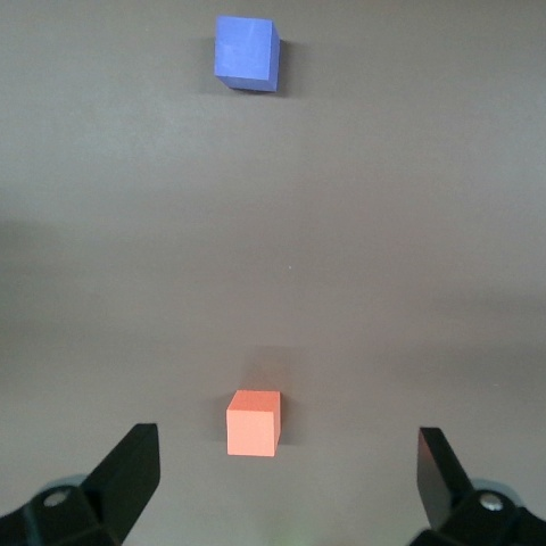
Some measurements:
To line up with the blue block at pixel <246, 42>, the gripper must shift left.
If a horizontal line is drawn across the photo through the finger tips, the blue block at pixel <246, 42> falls above it.
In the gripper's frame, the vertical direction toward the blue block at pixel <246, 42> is up.
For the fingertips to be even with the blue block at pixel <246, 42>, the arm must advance 33 centimeters.
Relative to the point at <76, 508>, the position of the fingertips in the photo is higher.
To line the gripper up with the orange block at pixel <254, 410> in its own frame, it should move 7 centimeters left and 16 centimeters down.
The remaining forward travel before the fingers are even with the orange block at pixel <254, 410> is 38 centimeters.
